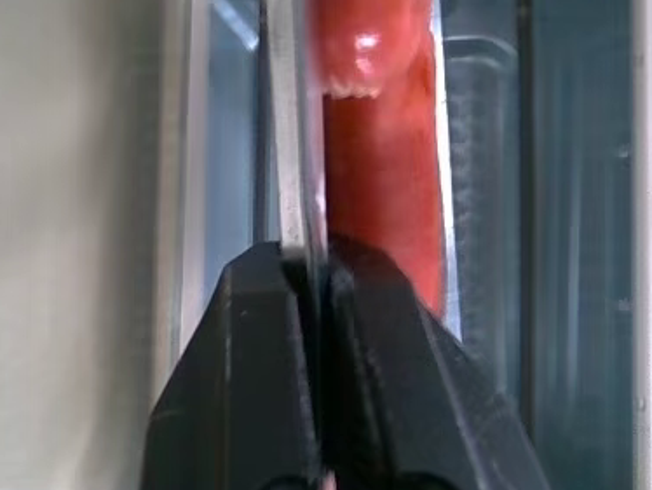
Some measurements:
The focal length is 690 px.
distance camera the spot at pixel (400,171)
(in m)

approx. 0.095 metres

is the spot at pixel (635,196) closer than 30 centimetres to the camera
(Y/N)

Y

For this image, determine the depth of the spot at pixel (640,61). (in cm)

approx. 21.1 centimetres

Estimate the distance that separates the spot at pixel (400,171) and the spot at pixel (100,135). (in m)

approx. 0.180 metres

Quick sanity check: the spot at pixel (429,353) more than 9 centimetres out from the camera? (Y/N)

N

